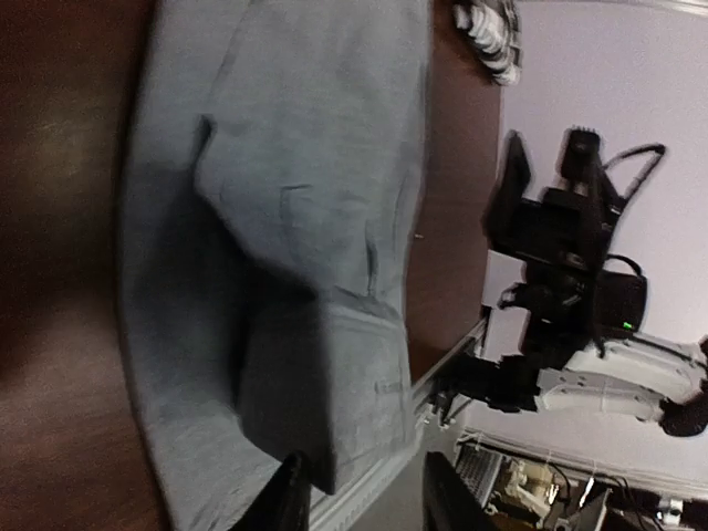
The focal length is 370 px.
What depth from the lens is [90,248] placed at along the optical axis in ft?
0.357

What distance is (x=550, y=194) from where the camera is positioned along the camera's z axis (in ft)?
0.917

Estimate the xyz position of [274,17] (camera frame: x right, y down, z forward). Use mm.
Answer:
(-42, -122, 143)

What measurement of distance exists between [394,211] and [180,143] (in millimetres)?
185

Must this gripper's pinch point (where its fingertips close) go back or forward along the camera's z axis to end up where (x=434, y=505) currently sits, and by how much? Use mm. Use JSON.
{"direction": "back", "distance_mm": 17}

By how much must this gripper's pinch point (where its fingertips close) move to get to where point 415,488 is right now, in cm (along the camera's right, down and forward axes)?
(8.6, 30.3, 46.2)

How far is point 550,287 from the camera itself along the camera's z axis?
30.9 cm

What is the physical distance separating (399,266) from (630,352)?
28.0cm

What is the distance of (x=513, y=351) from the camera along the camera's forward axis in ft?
2.464

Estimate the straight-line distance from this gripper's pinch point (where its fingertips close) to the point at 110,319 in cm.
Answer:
10.8

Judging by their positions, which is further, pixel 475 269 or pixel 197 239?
pixel 475 269

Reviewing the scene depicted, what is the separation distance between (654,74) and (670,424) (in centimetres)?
64.2

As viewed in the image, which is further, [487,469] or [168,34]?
[487,469]

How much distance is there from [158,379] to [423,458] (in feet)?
1.694

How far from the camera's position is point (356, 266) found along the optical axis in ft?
0.840

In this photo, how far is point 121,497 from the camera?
5.00 inches

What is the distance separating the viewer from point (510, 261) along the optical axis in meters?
0.698

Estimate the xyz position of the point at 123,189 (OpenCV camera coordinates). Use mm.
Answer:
(-89, -32, 116)

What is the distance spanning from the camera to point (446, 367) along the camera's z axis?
0.532 meters

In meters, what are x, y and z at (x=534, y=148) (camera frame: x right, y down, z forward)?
(0.343, -0.256, 0.663)

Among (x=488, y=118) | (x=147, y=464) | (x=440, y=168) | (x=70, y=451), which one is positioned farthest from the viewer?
(x=488, y=118)

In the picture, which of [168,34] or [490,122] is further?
[490,122]

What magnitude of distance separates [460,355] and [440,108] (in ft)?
1.272

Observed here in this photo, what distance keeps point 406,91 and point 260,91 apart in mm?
156

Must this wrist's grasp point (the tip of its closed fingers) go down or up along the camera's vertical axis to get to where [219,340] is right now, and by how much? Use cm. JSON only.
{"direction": "up", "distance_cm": 2.3}

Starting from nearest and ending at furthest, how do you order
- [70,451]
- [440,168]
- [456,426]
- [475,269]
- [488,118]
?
[70,451] < [440,168] < [488,118] < [475,269] < [456,426]

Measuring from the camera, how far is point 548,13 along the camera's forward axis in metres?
0.600
